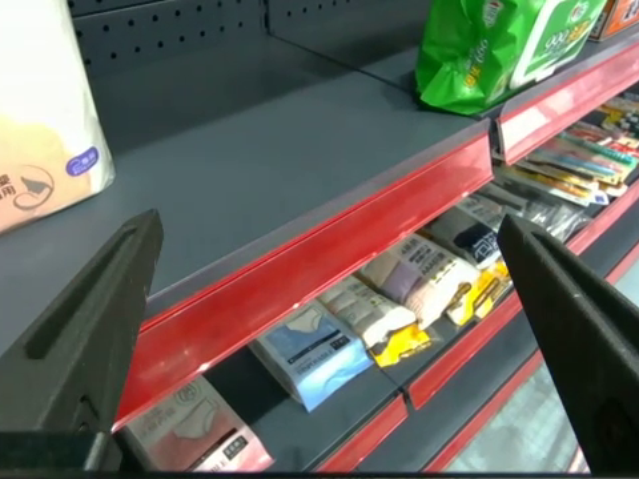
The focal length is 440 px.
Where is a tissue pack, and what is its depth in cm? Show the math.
Location: (310, 351)
Edge pixels: (276, 380), (347, 326)
Size in pixels = √((347 − 276)² + (380 − 326)²) = 89 px
True size ≈ 13.3 cm
Distance from the camera = focal length × true size / size in pixels = 440 × 13.3 / 89 = 65.8 cm
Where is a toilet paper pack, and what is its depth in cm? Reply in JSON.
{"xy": [189, 434], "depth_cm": 56.0}
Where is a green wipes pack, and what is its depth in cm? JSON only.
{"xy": [497, 41], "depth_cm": 31.0}
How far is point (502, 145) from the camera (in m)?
0.352
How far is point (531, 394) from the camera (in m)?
1.165
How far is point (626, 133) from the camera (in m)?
1.101
